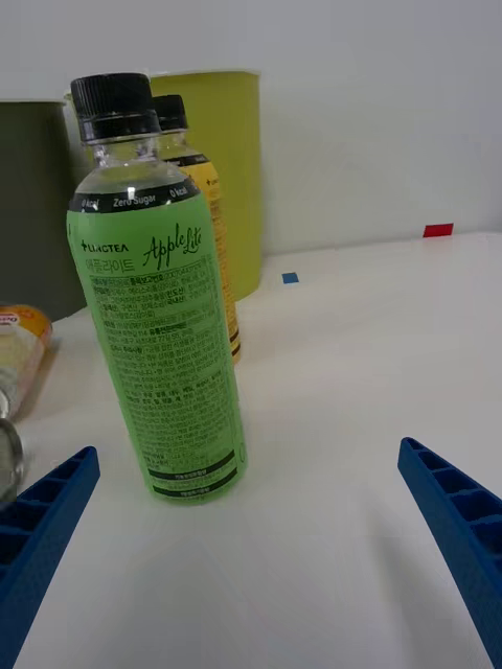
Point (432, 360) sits 13.0 in from the camera.
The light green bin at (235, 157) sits 16.1 in from the camera.
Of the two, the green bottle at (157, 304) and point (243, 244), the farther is point (243, 244).
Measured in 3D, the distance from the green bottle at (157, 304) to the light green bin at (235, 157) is 11.6 in.
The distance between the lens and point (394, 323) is 15.4 in.
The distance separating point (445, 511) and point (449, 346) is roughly 10.4 in.
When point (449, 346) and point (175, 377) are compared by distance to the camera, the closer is point (175, 377).
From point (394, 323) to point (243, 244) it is 7.2 in.
